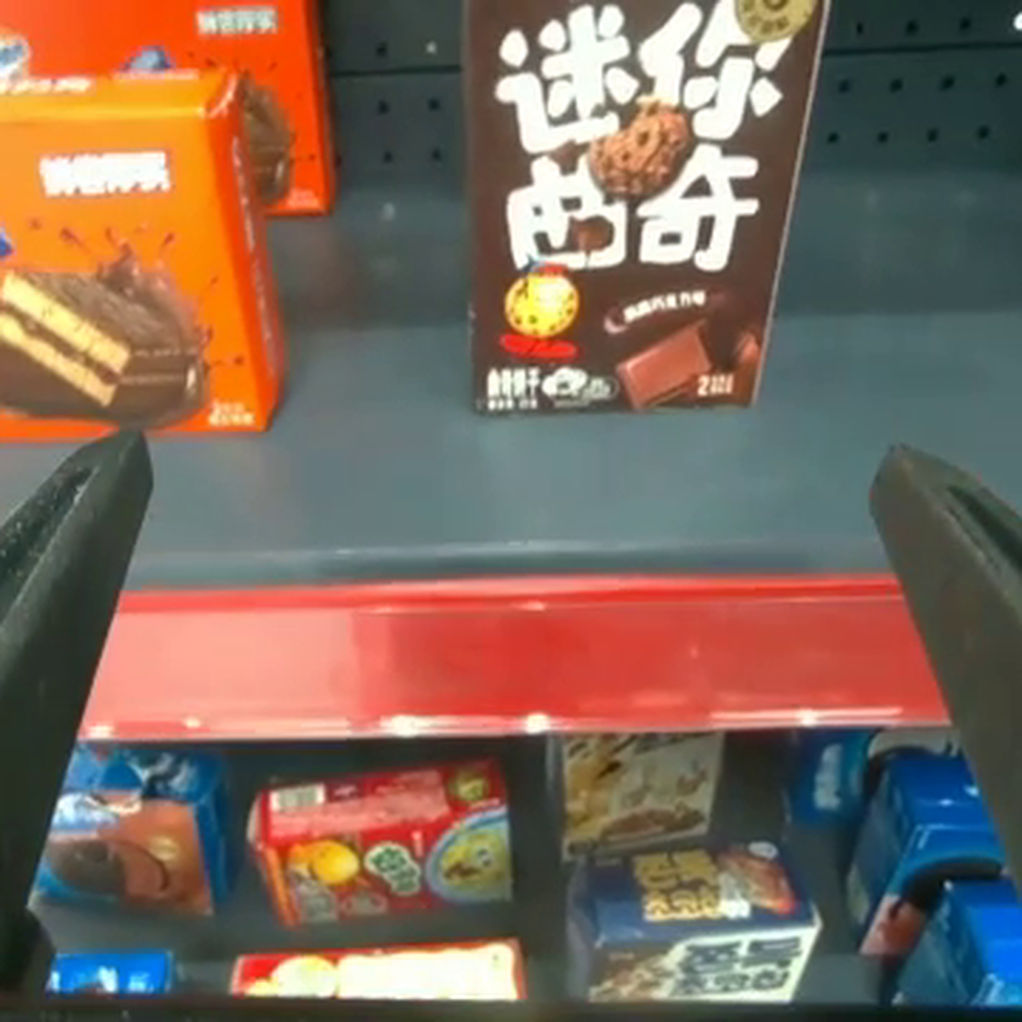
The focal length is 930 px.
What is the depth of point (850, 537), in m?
0.247
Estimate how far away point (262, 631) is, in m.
0.250
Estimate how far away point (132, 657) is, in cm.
25.4
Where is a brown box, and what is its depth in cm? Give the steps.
Position in the image: (637, 95)
Edge pixels: (472, 207), (787, 207)
Span in the image = 787 − 472 = 315 px
Physical span ≈ 8.6 cm
Depth = focal length × physical span / span in the image = 930 × 8.6 / 315 = 25.4 cm
